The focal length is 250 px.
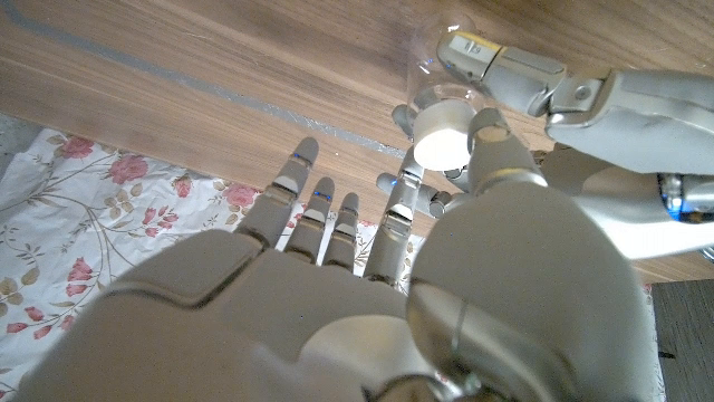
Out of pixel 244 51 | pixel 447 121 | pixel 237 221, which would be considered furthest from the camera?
pixel 237 221

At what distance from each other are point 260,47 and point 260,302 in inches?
10.25

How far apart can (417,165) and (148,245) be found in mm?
525

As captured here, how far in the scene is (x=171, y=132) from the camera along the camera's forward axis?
394 mm

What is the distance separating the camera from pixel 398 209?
13.8cm

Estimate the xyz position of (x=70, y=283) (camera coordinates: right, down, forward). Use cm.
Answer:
(-46.9, 10.9, 40.0)

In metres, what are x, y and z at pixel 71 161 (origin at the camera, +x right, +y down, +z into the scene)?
(-0.520, -0.081, 0.445)

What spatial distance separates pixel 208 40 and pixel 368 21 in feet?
0.535

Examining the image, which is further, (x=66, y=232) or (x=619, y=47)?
(x=66, y=232)

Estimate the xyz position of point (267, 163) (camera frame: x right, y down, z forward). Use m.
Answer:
(-0.165, -0.075, 0.432)

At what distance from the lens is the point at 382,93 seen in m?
0.268

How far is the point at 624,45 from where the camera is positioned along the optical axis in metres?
0.194

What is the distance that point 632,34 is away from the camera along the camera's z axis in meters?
0.188

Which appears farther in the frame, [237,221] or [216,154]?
[237,221]

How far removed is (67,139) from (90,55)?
28.4cm

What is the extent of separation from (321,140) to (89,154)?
45.6cm

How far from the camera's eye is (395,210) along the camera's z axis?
0.451 feet

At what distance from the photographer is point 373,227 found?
0.589 meters

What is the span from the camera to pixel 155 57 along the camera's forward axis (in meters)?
0.274

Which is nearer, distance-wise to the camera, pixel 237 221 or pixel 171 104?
pixel 171 104

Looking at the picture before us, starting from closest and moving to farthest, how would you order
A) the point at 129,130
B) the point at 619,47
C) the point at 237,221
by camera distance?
the point at 619,47 < the point at 129,130 < the point at 237,221

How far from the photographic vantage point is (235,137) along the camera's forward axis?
0.380 m

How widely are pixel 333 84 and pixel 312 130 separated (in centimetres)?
8.1
